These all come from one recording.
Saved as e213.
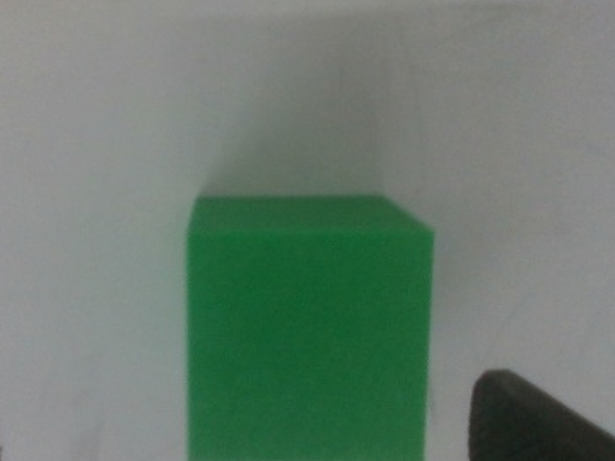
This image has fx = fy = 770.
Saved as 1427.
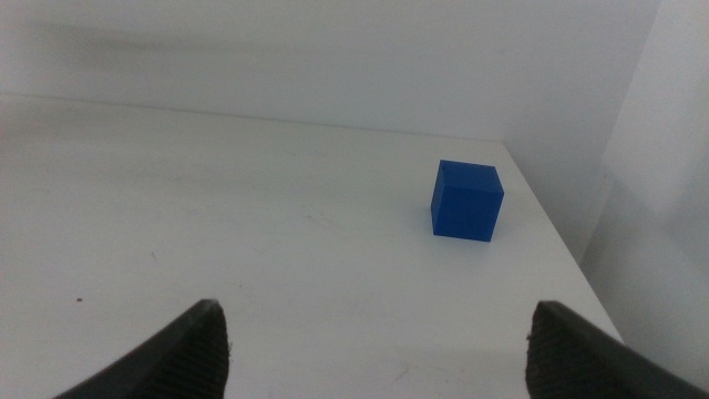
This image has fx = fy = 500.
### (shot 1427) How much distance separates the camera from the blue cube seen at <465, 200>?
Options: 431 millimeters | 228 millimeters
431 millimeters

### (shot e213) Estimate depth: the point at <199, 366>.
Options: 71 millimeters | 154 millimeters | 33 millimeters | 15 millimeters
154 millimeters

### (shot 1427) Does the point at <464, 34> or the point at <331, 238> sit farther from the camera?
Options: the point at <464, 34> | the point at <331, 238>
the point at <464, 34>

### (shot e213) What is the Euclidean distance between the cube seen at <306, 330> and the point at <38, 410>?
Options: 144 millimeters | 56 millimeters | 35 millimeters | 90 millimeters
90 millimeters

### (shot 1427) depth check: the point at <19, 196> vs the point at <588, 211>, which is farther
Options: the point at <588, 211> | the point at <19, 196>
the point at <588, 211>

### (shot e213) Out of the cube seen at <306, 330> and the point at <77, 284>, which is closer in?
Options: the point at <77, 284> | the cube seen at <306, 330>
the cube seen at <306, 330>

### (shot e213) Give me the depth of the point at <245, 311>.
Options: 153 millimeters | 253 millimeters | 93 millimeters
153 millimeters

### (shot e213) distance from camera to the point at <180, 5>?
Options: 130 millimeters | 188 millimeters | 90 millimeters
188 millimeters

